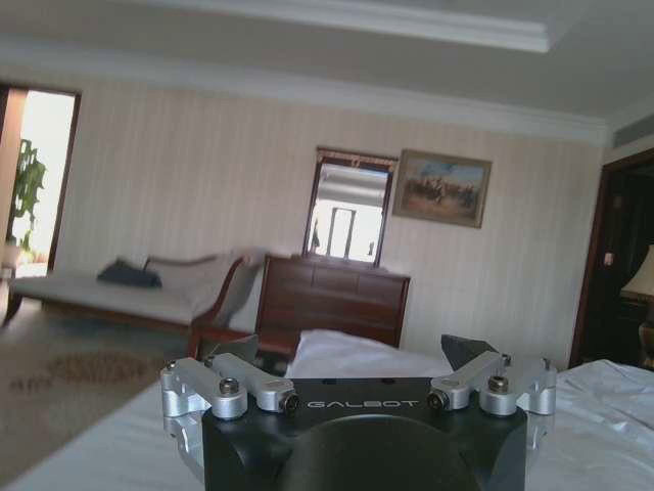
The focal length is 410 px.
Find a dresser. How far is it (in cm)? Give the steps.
Pixel: (308, 294)
Edge pixels: (261, 292), (404, 308)
Size in the image = √((404 - 261)² + (308 - 292)²) = 144 px
Physical size ≈ 111.9 cm
Distance = focal length × physical size / size in the image = 410 × 111.9 / 144 = 318.6 cm
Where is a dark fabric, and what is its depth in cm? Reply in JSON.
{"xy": [121, 273], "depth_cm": 335.0}
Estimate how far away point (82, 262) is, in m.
3.71
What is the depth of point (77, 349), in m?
2.76
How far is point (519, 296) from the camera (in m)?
3.51
